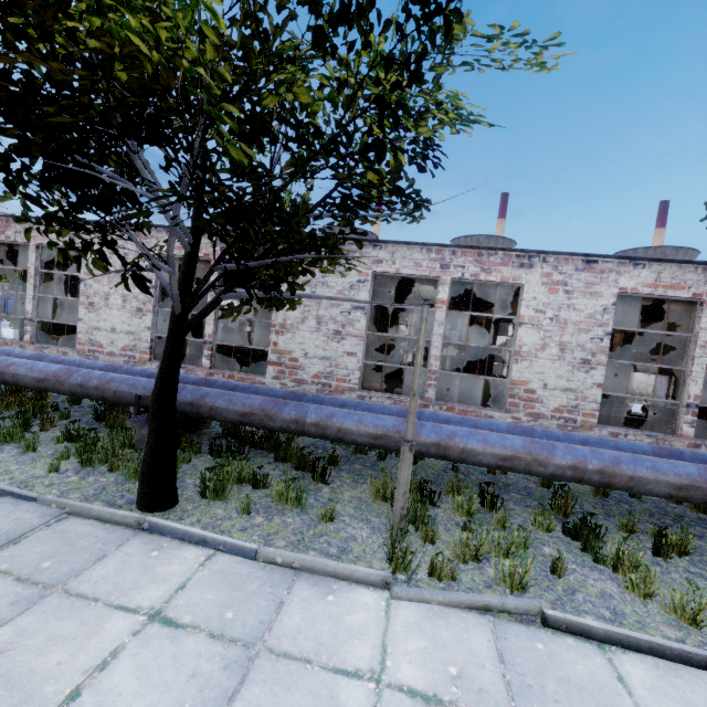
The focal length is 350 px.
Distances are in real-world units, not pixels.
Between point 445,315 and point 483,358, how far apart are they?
936 cm

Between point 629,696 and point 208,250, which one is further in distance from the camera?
point 208,250

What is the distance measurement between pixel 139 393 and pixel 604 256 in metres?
10.2

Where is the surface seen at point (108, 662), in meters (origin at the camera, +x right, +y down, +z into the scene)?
(-1.83, 2.31, 2.64)

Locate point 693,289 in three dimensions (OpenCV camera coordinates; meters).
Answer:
(7.53, -1.41, 7.83)

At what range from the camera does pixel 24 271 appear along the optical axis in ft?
61.8

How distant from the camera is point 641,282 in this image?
8.01 metres

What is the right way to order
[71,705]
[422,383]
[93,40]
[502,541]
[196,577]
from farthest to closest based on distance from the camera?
[422,383]
[502,541]
[196,577]
[93,40]
[71,705]

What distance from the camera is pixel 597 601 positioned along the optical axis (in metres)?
3.93

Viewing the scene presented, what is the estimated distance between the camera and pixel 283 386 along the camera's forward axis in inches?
380

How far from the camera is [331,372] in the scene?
30.9 ft

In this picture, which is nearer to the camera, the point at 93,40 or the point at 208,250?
the point at 93,40

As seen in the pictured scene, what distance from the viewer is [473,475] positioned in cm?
732

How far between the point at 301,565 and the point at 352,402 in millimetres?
3538

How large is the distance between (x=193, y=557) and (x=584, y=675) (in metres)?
3.85

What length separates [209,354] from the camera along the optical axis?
32.9 feet

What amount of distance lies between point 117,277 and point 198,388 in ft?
20.7

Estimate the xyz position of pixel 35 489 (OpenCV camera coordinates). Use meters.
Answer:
(-4.38, 1.88, 4.88)

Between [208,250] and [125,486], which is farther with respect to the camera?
[208,250]

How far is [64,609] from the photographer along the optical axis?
3.04 m

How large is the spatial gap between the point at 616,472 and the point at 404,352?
85.3ft

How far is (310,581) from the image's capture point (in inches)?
147

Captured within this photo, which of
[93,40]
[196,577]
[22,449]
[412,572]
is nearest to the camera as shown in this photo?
[93,40]
